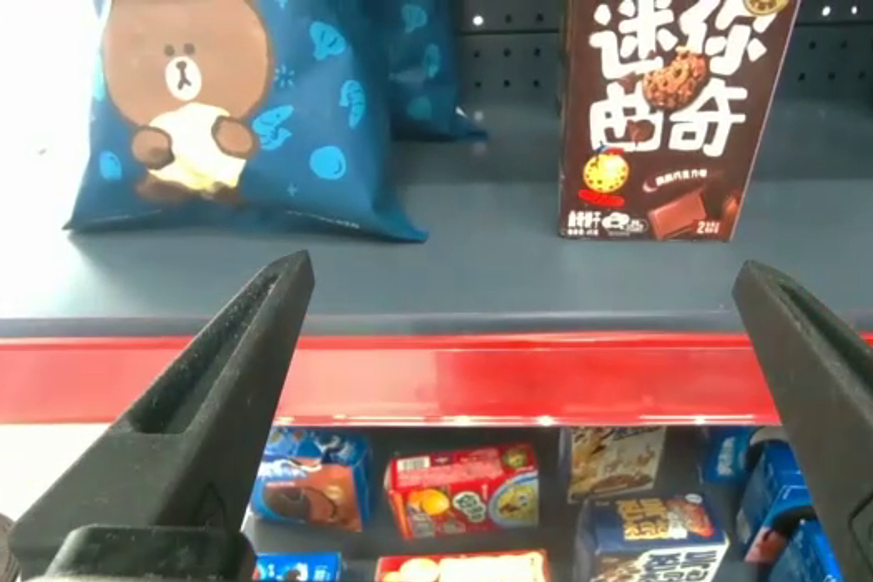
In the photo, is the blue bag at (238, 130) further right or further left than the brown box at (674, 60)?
left
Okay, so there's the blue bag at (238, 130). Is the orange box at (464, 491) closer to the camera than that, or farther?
farther
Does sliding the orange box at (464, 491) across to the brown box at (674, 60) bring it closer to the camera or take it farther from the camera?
closer
